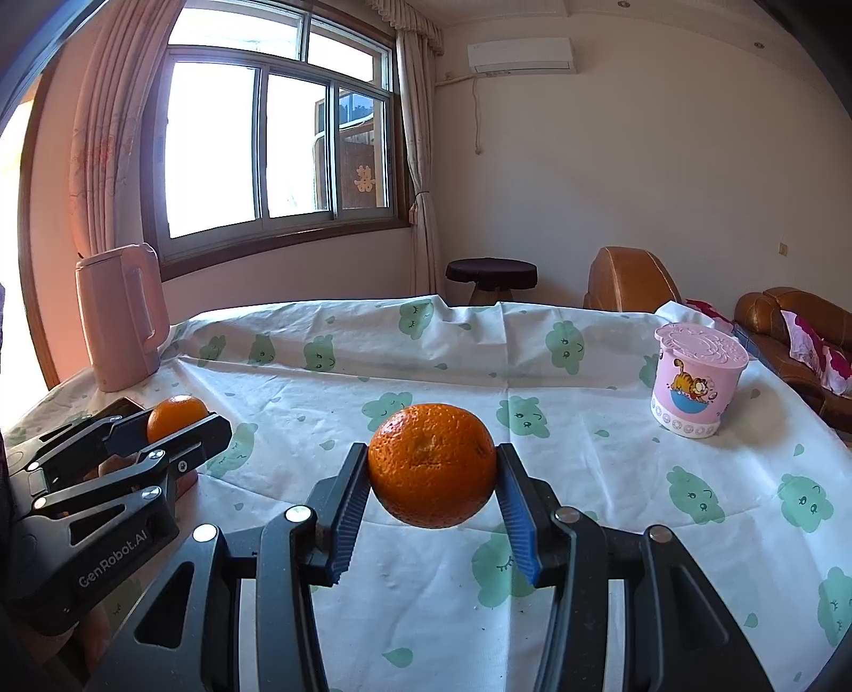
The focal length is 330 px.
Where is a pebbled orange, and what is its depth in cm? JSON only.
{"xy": [433, 455], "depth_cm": 9.8}
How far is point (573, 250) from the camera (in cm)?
205.3
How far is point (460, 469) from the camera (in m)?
0.096
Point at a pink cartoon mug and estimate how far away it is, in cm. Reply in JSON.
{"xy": [702, 363], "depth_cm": 20.0}
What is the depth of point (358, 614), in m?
0.128
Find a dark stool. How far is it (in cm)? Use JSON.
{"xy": [495, 277], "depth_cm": 188.0}
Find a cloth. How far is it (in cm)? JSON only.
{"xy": [430, 611], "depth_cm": 13.1}
